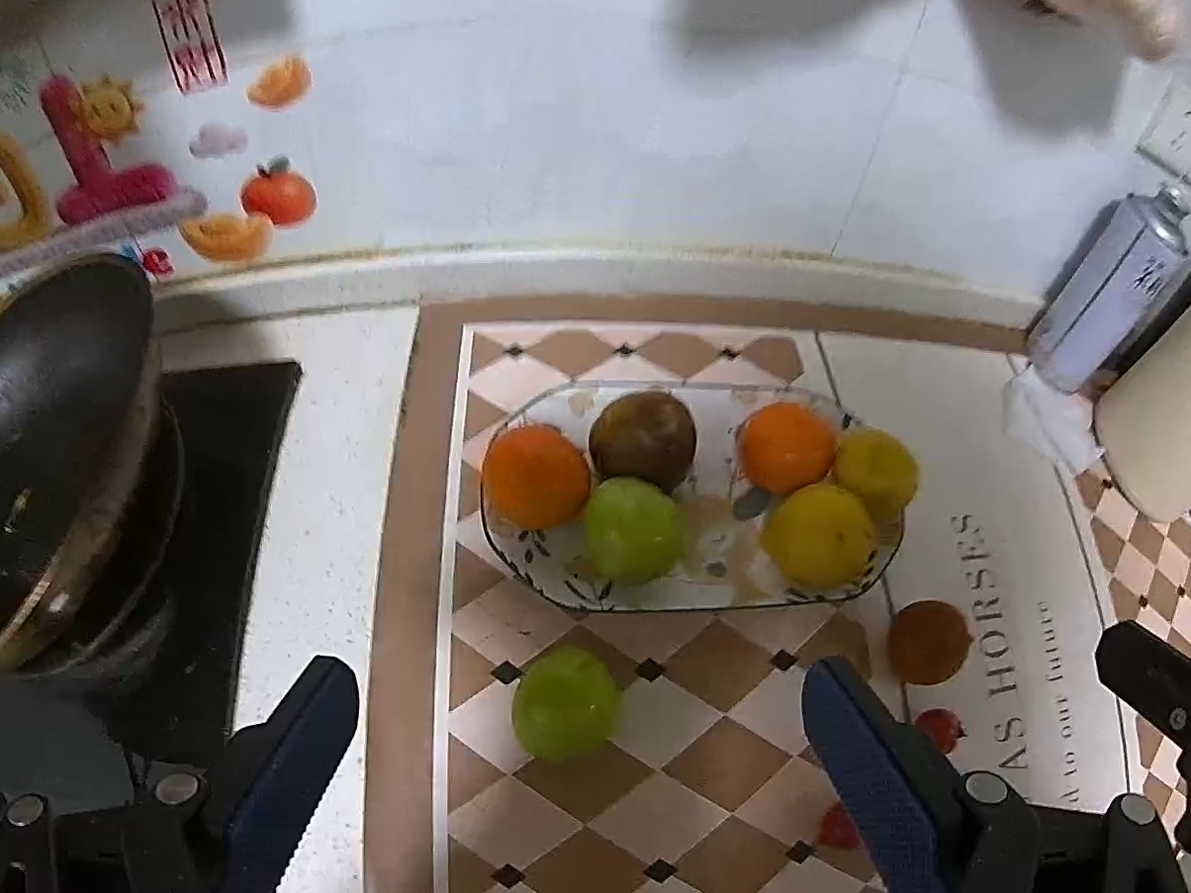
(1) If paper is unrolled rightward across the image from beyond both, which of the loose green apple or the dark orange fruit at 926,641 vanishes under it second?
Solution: the dark orange fruit
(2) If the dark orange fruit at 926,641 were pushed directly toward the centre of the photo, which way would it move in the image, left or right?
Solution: left
